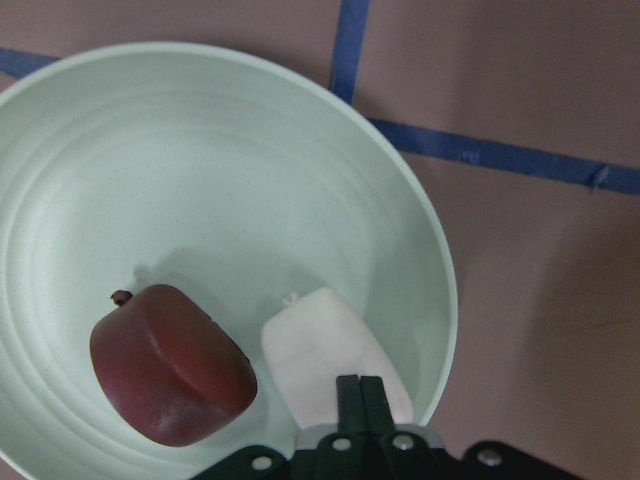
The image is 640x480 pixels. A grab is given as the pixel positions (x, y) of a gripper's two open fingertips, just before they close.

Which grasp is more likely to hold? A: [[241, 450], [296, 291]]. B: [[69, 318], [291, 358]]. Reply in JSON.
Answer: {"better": "B", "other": "slips"}

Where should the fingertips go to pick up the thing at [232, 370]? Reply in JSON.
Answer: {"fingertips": [[138, 255], [238, 421]]}

